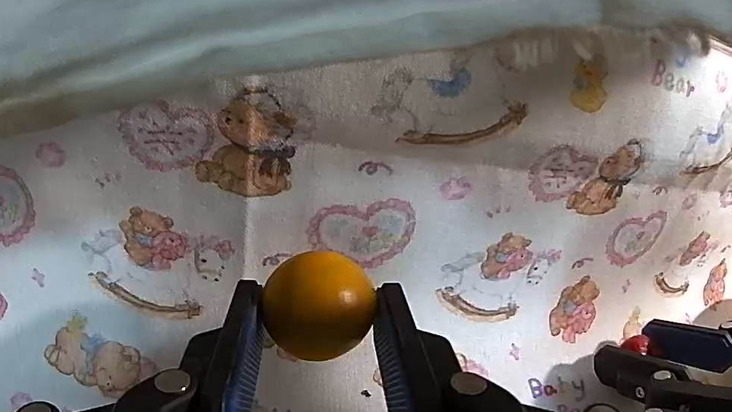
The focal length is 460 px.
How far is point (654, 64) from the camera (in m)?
0.124
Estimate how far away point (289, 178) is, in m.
0.140
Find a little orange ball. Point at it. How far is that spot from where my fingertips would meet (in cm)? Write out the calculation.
Where the fingertips would meet: at (312, 295), depth ≈ 13.1 cm
Little orange ball: at (317, 299), depth ≈ 10.6 cm
Forward = object depth - fingertip depth = 10.6 - 13.1 = -2.5 cm
Right of the fingertips ≈ 0.1 cm
Down from the fingertips ≈ -0.6 cm
Distance = sqrt(forward^2 + right^2 + down^2) = sqrt((-2.5)^2 + 0.1^2 + (-0.6)^2) = 2.6 cm
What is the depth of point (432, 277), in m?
0.169
